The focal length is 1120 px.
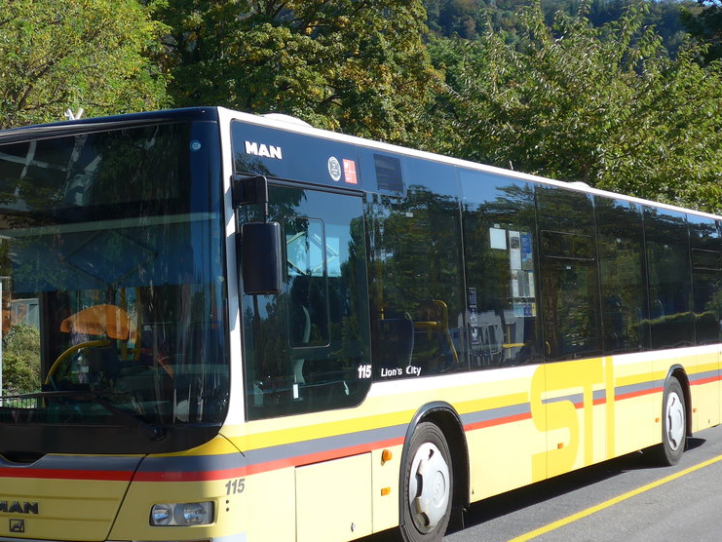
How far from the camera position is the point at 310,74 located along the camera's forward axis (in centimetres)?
3218

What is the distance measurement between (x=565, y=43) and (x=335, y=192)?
19.2 meters

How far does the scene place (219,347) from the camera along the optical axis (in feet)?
20.5

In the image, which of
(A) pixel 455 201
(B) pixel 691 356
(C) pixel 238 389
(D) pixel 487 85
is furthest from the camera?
(D) pixel 487 85

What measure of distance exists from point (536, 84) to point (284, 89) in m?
9.14

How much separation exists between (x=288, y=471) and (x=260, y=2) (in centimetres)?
2891

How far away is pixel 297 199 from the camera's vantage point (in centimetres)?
719

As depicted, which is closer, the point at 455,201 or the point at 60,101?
the point at 455,201

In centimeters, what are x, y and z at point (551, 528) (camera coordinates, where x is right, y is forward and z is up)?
(160, 950, -216)

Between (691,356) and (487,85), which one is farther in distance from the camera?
(487,85)

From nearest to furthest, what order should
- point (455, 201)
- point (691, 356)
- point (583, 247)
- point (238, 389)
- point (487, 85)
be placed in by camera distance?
1. point (238, 389)
2. point (455, 201)
3. point (583, 247)
4. point (691, 356)
5. point (487, 85)

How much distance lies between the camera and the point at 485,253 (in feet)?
31.2

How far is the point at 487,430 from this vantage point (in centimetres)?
908

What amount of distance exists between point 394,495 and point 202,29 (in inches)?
1062

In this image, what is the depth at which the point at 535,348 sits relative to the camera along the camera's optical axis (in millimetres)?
10157

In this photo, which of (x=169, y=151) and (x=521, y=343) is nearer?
(x=169, y=151)

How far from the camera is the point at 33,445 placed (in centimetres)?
647

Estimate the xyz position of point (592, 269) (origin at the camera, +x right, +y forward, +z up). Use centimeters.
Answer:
(236, 1158, 1)

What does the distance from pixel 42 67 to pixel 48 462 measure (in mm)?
9920

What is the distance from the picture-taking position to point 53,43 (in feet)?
49.6

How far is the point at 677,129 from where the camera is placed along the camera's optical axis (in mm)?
25406

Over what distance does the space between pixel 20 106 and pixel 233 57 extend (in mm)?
17465

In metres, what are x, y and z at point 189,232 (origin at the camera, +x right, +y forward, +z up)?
(-0.98, 6.36, 0.22)
